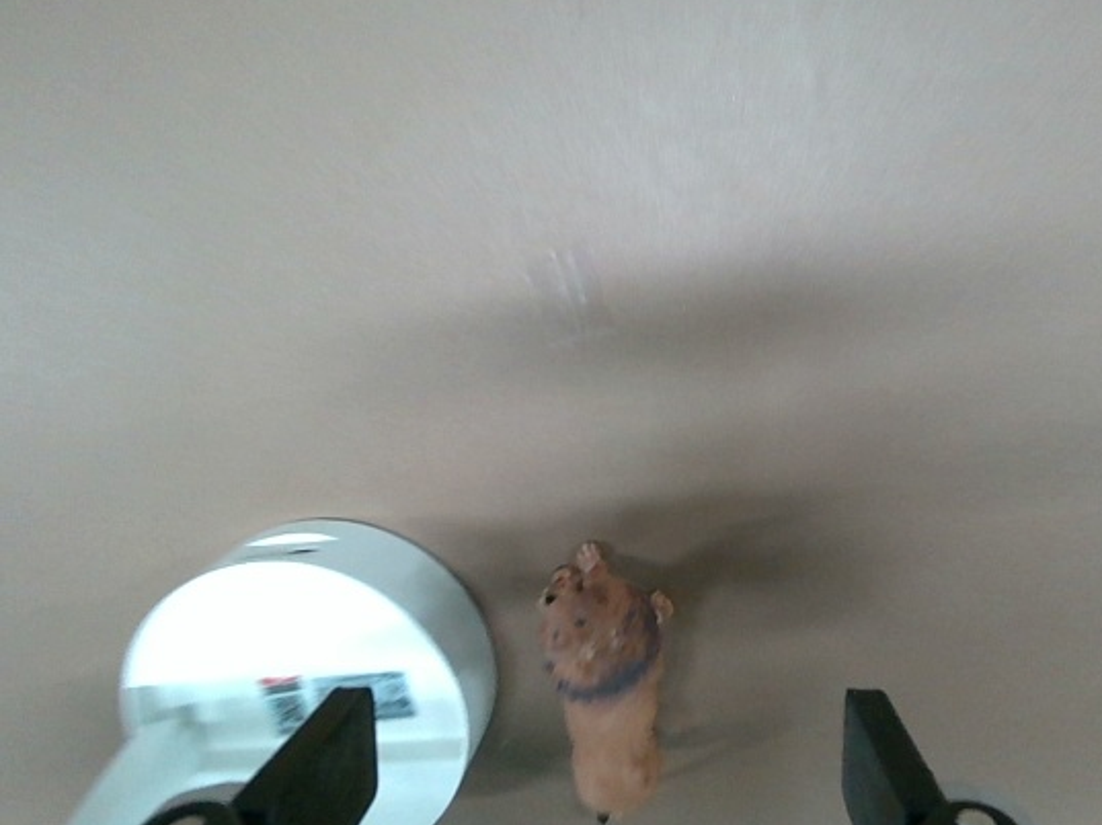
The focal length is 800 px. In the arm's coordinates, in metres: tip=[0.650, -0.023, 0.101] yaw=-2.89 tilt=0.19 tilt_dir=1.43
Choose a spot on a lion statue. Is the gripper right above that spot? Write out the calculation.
Lion statue: at (604, 680)
Where the gripper would land: (655, 506)
Error right in the image ~ -0.009 m
Error up in the image ~ -0.022 m
Image right, in the arm's axes = (cos(yaw), sin(yaw)) = (cos(-2.89), sin(-2.89)) = (-0.969, -0.249)
Image up, in the arm's axes = (-sin(yaw), cos(yaw)) = (0.249, -0.969)
Move = error right * image right + error up * image up = -0.009 * (-0.969, -0.249) + (-0.022) * (0.249, -0.969) = (0.003, 0.024) m
New position = tip + move = (0.650, -0.023) + (0.003, 0.024) = (0.653, 0.001) m
Length of the move = sqrt(0.003**2 + 0.024**2) = 0.024 m
Lined up (within 0.02 m)? 0.024 >= 0.02, so no
